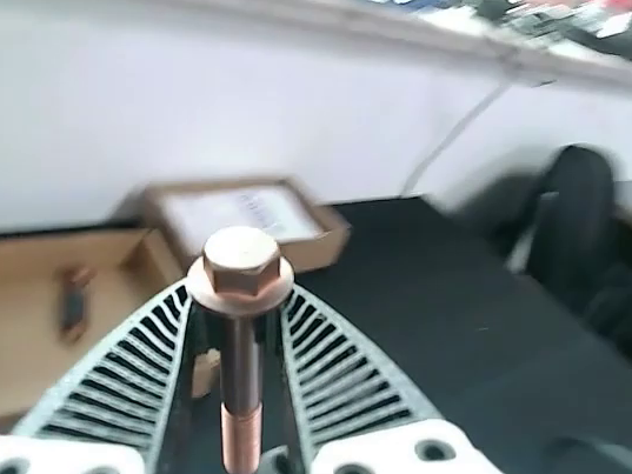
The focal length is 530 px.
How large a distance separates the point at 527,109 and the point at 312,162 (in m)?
0.479

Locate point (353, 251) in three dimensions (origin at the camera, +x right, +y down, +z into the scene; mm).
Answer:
(55, 21, 797)

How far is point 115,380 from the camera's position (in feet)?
0.305

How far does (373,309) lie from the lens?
0.690m

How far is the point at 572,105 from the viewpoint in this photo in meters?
1.100

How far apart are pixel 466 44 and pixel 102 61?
1.593 feet

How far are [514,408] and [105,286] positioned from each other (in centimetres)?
48.2

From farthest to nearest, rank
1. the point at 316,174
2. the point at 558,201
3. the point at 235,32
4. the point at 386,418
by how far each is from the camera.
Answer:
the point at 558,201 > the point at 316,174 > the point at 235,32 > the point at 386,418

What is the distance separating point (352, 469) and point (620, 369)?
0.916 metres

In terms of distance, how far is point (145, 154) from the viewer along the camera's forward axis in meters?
0.614

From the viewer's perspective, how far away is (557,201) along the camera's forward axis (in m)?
1.113

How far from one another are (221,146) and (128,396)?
1.973 ft

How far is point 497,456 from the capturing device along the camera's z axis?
56.7 centimetres

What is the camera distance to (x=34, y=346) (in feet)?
1.528

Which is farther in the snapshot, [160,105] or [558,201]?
[558,201]

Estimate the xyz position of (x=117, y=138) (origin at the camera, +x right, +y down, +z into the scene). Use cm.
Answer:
(-22.1, -11.0, 57.9)

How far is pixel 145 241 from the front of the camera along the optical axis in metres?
0.589

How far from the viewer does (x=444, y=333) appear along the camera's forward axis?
0.717m

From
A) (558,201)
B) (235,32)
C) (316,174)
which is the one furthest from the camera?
(558,201)

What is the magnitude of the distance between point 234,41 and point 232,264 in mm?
519

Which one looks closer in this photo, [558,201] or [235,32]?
[235,32]

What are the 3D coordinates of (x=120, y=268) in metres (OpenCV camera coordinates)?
(-0.216, 0.035, 0.584)

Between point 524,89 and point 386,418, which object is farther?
point 524,89
